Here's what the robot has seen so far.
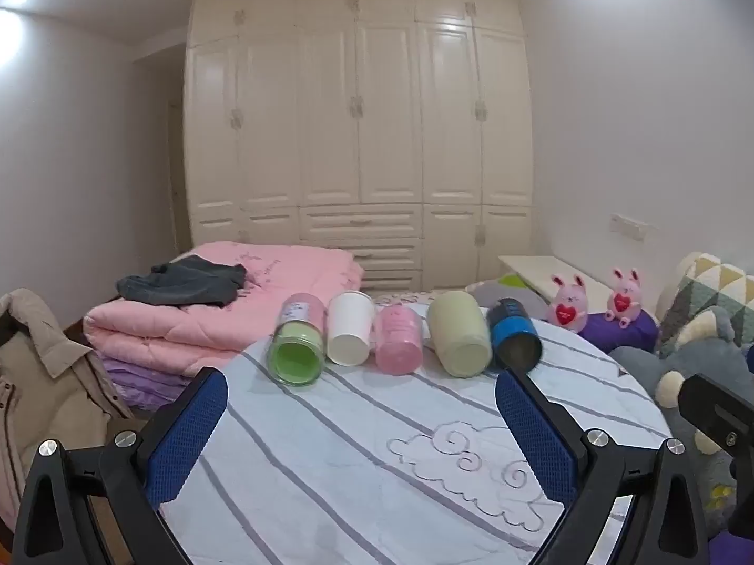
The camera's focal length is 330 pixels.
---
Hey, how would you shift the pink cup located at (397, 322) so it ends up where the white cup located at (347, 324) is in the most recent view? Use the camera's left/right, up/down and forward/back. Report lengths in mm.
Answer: left: 60 millimeters, down: 4 millimeters and forward: 10 millimeters
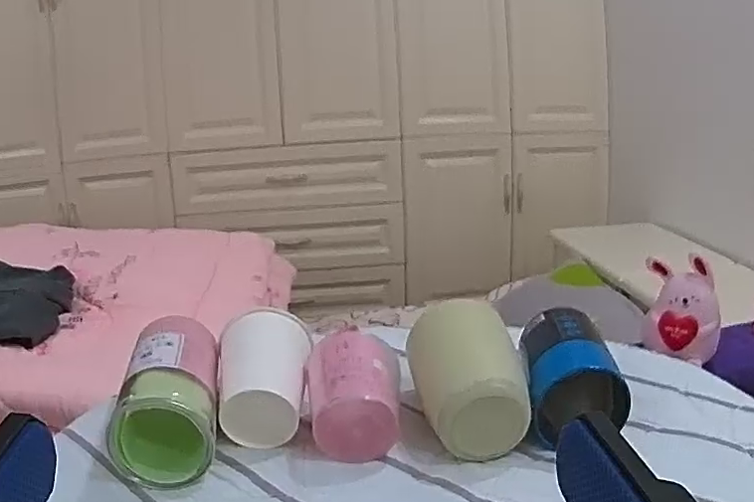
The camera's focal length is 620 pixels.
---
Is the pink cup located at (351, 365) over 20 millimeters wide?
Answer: yes
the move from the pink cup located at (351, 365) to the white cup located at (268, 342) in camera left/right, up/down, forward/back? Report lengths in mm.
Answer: left: 55 millimeters, up: 9 millimeters and forward: 38 millimeters
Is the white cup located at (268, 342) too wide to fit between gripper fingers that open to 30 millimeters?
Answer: yes
